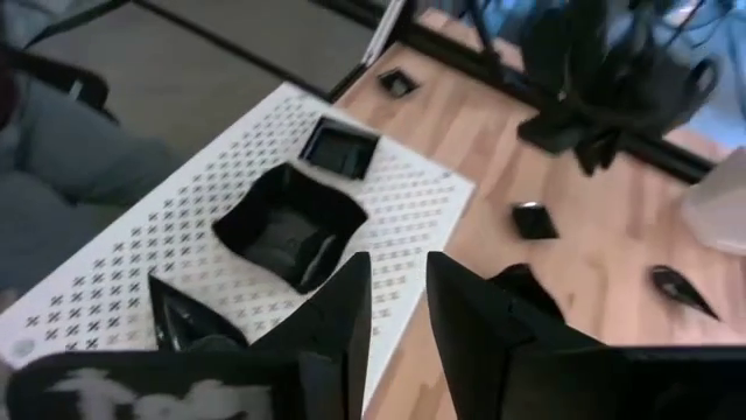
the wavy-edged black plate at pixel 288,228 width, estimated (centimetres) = 8
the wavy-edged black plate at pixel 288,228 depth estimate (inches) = 12
